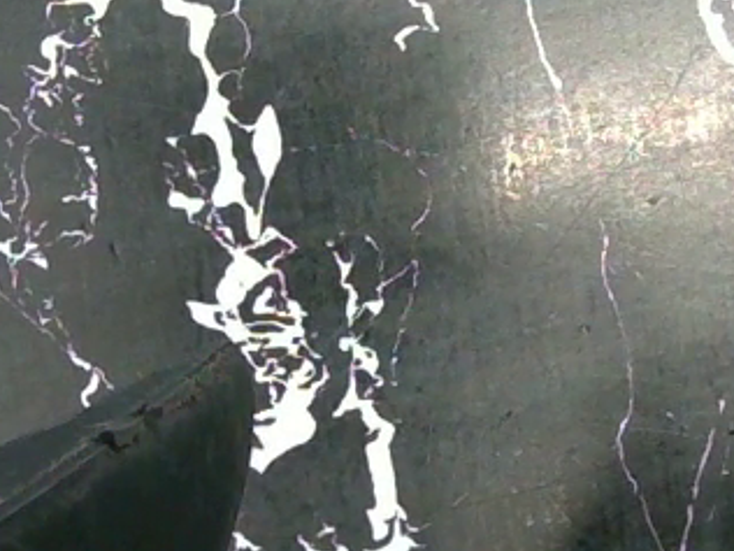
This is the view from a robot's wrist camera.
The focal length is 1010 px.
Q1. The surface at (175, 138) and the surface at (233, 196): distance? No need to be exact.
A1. about 2 cm

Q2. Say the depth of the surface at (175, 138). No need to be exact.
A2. about 24 cm

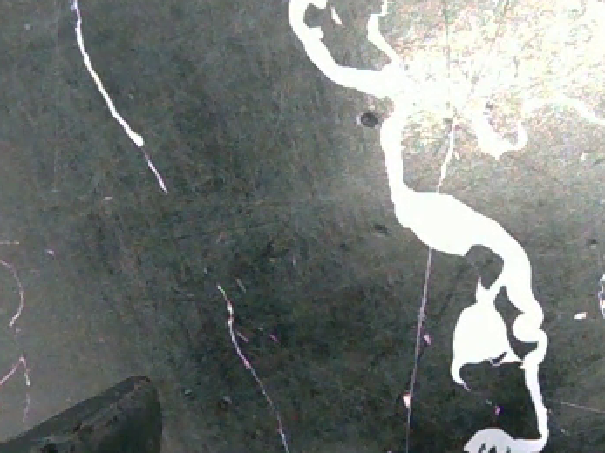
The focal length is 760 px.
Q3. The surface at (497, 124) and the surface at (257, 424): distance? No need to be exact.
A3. about 8 cm

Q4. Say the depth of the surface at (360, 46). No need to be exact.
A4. about 16 cm

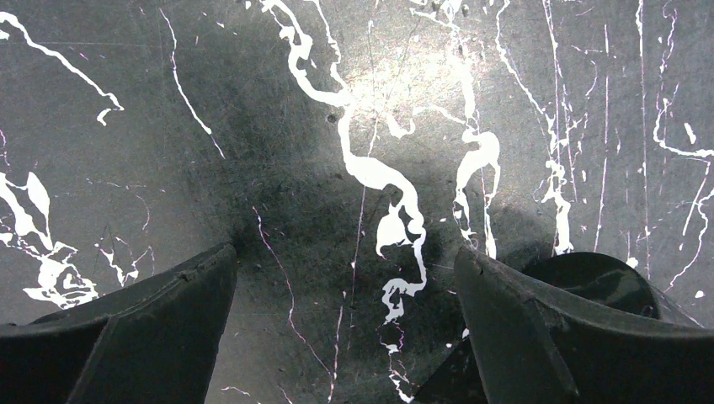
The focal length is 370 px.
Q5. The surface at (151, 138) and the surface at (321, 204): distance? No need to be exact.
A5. about 7 cm

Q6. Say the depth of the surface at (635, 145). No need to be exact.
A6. about 16 cm

